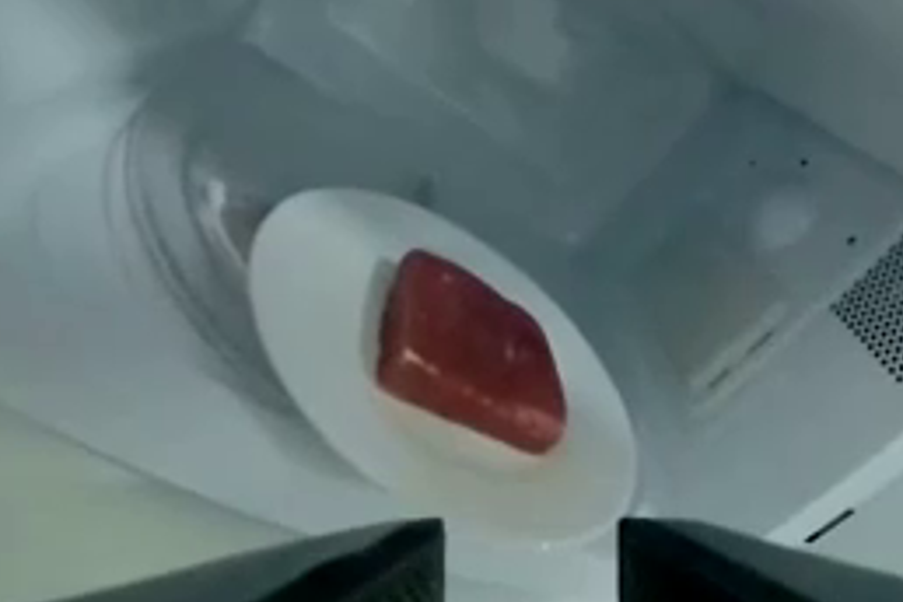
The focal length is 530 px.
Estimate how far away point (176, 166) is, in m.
0.16
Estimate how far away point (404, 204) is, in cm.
21.3
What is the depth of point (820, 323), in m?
0.20
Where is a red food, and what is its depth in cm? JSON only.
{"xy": [467, 358], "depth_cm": 14.9}
